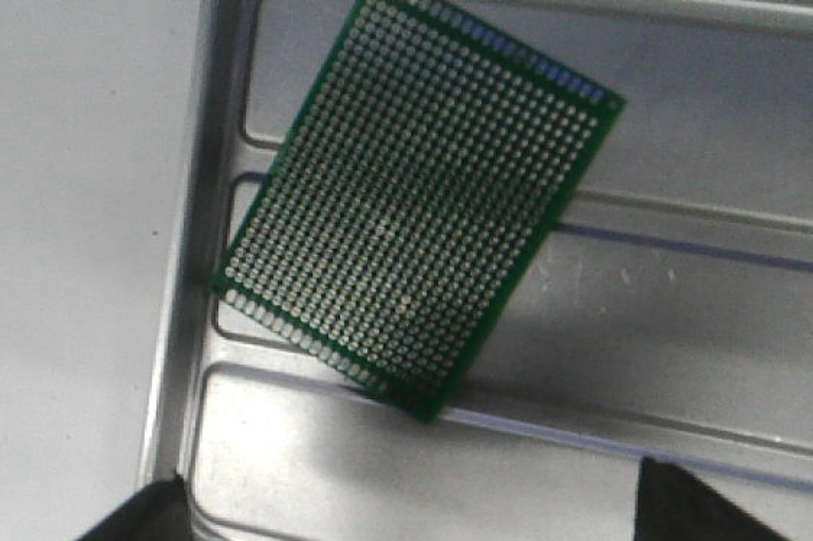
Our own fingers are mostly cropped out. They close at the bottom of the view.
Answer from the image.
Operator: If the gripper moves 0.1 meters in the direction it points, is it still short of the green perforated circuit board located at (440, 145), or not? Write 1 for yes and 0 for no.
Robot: 0
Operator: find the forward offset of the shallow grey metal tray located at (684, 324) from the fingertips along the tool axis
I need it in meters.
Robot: 0.045 meters
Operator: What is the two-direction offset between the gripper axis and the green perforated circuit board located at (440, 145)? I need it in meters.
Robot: right by 0.005 meters, then up by 0.054 meters
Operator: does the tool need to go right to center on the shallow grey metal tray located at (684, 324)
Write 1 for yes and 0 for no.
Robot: 1
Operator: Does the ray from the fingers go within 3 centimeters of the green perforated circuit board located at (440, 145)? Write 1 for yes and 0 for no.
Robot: 0
